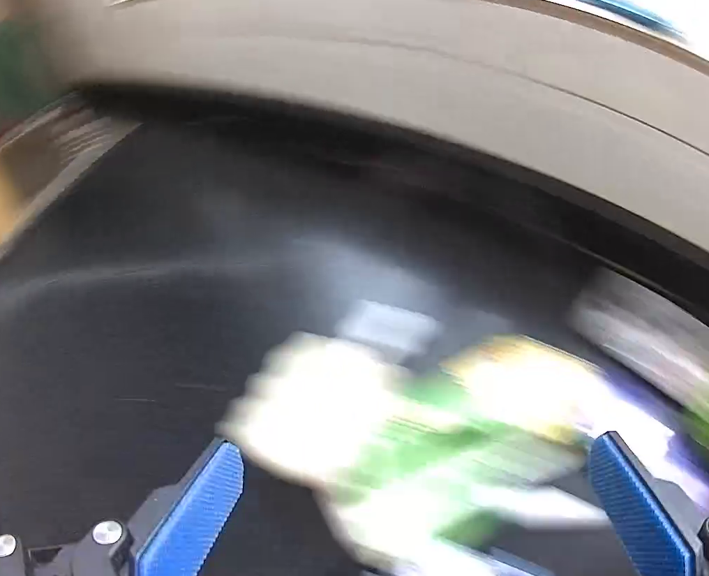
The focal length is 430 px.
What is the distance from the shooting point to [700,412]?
217 mm

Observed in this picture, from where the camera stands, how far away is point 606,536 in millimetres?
195

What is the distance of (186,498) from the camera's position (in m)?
0.083

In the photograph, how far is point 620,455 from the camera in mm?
84

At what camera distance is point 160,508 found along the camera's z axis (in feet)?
0.259

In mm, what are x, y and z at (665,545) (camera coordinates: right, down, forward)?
(60, 50, 56)

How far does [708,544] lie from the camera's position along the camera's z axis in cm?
4.9

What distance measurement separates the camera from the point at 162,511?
78mm

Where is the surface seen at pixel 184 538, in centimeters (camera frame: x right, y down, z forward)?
(-3.9, 5.3, 7.7)

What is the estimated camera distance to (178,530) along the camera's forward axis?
2.96 inches

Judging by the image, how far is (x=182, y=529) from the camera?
0.077 meters
